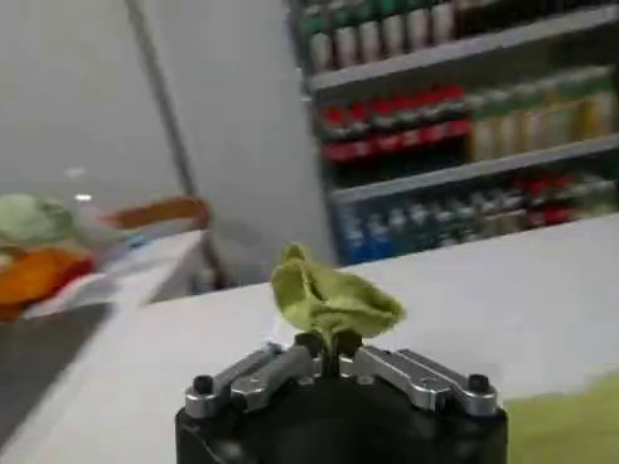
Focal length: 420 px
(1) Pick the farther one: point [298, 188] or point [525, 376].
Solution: Point [298, 188]
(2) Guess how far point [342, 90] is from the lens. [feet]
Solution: 5.1 feet
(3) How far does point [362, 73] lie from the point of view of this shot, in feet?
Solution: 4.1 feet
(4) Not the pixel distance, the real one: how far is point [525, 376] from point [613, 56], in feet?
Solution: 4.3 feet
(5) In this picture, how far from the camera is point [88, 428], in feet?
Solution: 1.4 feet
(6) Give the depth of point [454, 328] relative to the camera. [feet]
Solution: 1.4 feet
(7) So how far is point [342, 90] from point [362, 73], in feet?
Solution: 1.1 feet
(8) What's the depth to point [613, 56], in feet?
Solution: 4.1 feet
